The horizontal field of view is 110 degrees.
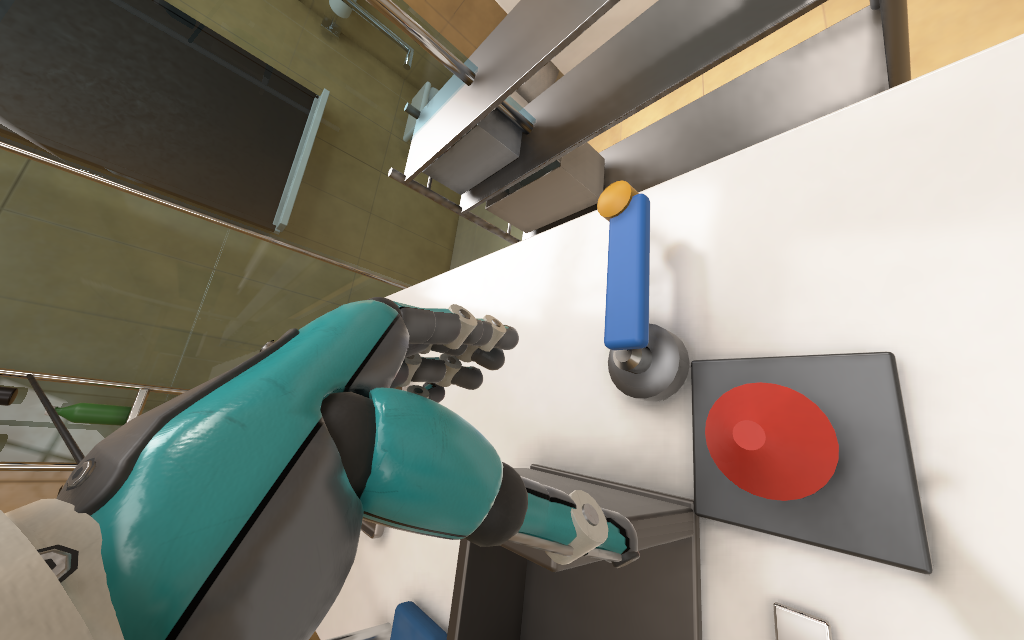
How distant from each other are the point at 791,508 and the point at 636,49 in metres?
0.790

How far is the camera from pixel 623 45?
28.51 inches

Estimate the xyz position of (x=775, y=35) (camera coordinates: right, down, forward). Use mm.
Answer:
(907, -979, 1245)

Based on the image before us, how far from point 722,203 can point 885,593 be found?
0.293 m

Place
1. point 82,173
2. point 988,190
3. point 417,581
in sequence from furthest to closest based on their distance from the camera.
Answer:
point 82,173 > point 417,581 > point 988,190

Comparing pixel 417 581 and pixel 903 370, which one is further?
pixel 417 581

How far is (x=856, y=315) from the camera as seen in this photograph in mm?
245

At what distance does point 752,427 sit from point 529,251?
0.379 m

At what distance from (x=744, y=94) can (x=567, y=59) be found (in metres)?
1.242

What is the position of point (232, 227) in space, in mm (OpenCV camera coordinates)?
(-1254, -415, 1624)

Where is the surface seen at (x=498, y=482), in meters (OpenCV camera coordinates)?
(-0.002, 0.029, 0.064)

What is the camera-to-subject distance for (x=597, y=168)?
3.284 ft

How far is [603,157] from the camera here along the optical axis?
1.055 metres

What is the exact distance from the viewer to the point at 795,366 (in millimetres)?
253

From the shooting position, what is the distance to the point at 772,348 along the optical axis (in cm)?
27.6

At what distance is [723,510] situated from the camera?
261mm

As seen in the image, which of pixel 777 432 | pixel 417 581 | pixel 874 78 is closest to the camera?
pixel 777 432

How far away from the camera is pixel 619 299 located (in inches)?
11.94

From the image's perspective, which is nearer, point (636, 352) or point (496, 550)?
point (636, 352)

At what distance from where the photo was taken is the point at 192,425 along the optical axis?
4.2 cm

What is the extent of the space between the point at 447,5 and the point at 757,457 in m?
2.608

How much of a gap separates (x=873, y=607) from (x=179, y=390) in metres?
1.967

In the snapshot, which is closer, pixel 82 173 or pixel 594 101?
pixel 594 101
